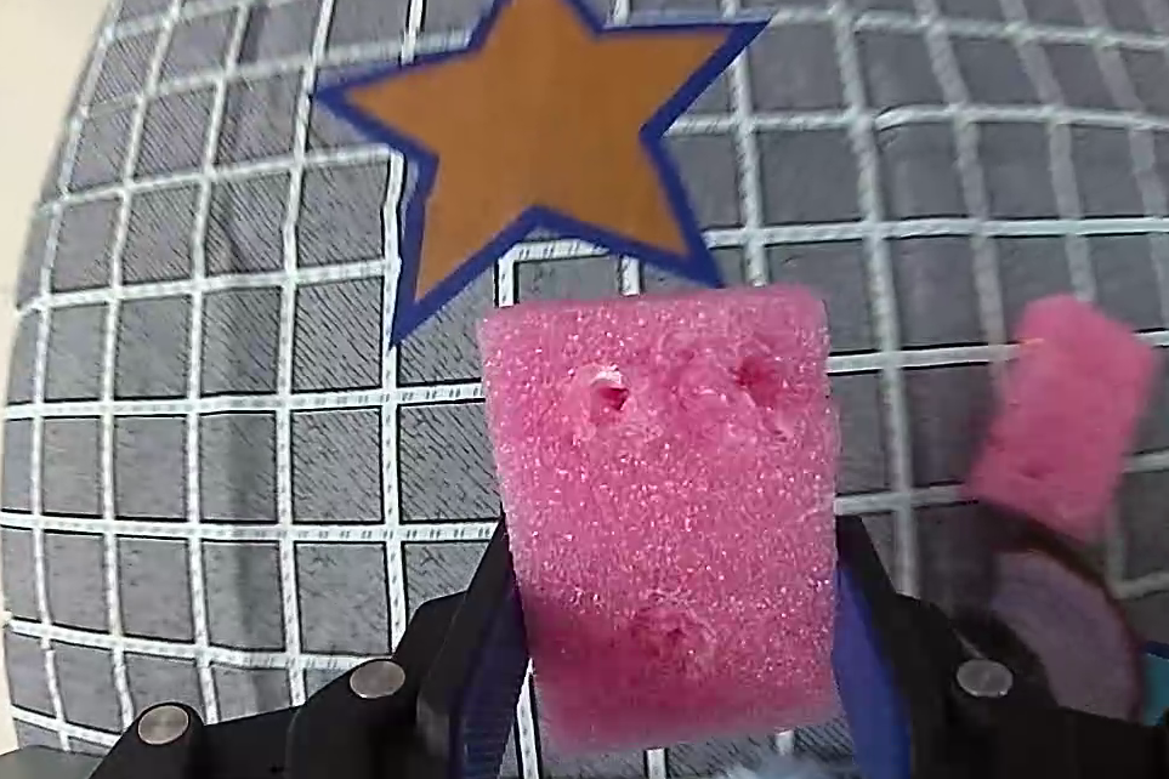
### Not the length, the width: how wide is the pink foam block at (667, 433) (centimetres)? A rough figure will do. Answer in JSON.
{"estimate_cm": 4}

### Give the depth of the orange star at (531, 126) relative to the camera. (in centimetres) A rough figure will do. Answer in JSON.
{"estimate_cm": 23}

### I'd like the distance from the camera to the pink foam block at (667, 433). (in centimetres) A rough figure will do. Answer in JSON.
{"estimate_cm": 10}

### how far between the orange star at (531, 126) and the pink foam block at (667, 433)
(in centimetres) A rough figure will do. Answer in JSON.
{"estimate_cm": 16}

